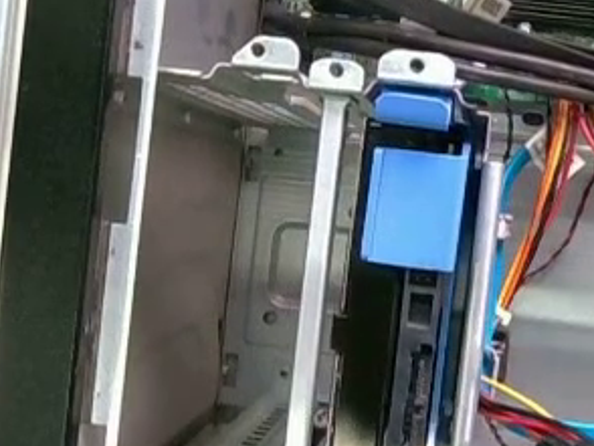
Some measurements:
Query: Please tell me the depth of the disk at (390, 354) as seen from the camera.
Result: 18.2 centimetres.
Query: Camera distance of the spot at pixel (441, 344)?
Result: 18.4 centimetres.
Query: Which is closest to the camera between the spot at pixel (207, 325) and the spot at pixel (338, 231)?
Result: The spot at pixel (338, 231).
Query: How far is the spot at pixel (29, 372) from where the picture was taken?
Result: 17.8 centimetres.
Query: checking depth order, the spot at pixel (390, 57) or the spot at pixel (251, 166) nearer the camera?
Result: The spot at pixel (390, 57).
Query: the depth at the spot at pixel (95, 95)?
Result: 17.4 centimetres.
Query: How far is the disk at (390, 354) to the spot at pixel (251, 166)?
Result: 17.5 centimetres.
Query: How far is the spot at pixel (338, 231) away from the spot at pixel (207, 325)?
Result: 13.7 centimetres.
